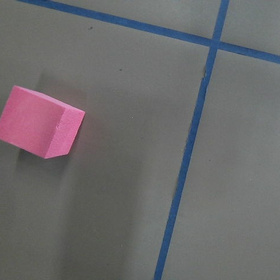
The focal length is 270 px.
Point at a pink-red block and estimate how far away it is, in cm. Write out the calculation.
Pixel: (39, 122)
Edges: (27, 151), (50, 97)
Size in the image = sqrt((50 - 27)^2 + (151 - 97)^2) = 59 px
Actual size: about 6.3 cm
Distance from the camera = focal length * actual size / size in the image = 270 * 6.3 / 59 = 28.8 cm
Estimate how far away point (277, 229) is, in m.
0.35
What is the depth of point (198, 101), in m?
0.35
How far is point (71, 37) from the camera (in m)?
0.34
